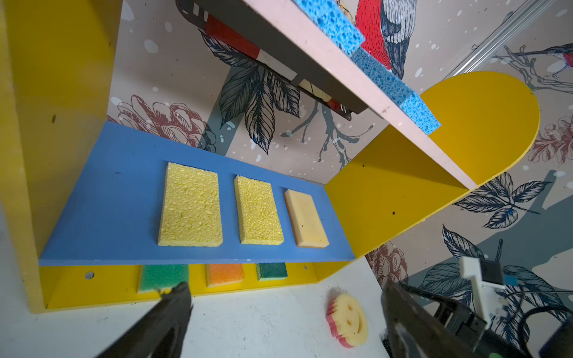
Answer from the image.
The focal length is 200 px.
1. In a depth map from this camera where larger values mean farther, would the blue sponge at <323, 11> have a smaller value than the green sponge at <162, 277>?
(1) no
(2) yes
(2) yes
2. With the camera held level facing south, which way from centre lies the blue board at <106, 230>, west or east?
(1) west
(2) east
(2) east
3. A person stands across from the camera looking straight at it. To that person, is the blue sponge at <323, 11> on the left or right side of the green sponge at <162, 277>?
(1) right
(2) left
(2) left
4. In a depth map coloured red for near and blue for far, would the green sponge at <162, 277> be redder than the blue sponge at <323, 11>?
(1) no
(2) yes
(1) no
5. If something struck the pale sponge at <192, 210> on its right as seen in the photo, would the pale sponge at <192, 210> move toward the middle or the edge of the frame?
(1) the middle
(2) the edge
(2) the edge
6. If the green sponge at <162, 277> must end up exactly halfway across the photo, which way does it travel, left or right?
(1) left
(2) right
(2) right
